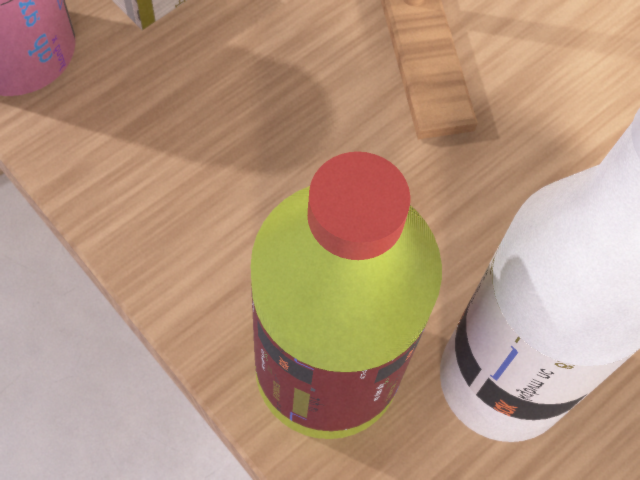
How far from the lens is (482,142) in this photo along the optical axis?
0.495 metres

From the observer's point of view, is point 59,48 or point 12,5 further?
point 59,48

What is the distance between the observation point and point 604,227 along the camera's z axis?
0.275m

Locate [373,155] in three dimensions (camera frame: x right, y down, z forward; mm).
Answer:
(16, -25, 291)

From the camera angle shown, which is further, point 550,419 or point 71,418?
point 71,418

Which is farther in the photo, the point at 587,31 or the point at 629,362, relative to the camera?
the point at 587,31

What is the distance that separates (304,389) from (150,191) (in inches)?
6.15

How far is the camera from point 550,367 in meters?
0.334

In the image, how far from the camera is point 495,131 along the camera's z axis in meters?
0.498

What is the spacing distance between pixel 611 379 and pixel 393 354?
0.525 ft

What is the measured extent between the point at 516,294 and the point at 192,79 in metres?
0.249

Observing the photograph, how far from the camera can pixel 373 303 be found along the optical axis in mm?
307

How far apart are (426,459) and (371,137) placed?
164 mm

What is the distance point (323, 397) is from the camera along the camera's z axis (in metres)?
0.366

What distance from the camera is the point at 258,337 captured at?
0.363 metres

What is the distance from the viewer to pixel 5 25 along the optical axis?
437 mm

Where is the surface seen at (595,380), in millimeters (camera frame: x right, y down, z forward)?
(99, 50, 348)
